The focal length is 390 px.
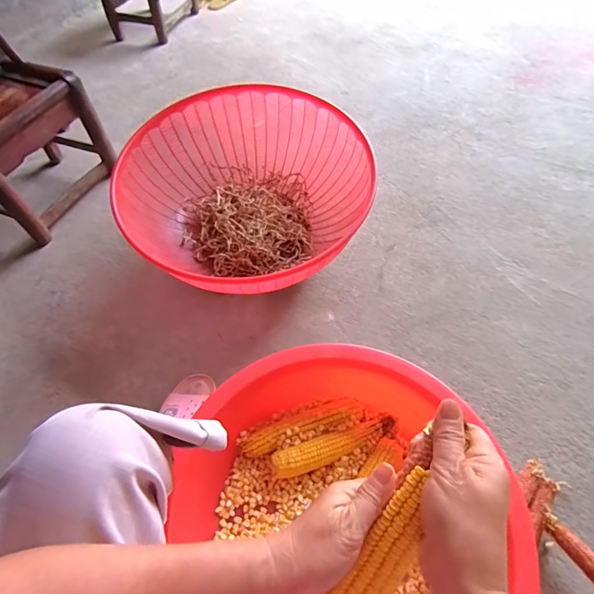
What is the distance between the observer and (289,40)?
1728 mm

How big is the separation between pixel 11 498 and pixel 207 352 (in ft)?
1.868

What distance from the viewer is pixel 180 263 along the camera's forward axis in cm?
101.2

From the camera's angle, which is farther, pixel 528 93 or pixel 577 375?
pixel 528 93

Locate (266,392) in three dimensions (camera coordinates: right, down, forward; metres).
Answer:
(-0.059, 0.183, 0.754)

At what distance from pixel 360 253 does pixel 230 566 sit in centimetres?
83.6

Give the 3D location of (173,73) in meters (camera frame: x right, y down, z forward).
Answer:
(-0.514, -0.931, 1.633)

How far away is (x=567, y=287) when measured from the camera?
3.043 feet

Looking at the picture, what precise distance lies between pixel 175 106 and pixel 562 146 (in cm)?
116.6

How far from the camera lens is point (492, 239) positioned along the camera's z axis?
102.7cm

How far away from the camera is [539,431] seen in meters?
0.748

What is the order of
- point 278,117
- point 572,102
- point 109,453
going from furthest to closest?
point 572,102 → point 278,117 → point 109,453

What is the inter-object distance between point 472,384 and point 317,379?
1.070ft

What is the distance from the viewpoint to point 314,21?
6.038 feet

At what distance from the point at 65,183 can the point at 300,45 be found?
112.7 cm

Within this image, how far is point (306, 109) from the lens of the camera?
3.328ft

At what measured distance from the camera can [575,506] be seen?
0.674m

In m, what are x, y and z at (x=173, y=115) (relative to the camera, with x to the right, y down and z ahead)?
(-0.316, -0.467, 1.008)

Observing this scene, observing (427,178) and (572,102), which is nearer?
(427,178)

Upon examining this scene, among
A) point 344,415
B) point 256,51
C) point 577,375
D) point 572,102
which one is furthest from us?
point 256,51

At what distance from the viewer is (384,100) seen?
1441 mm

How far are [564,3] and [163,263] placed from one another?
2.209m
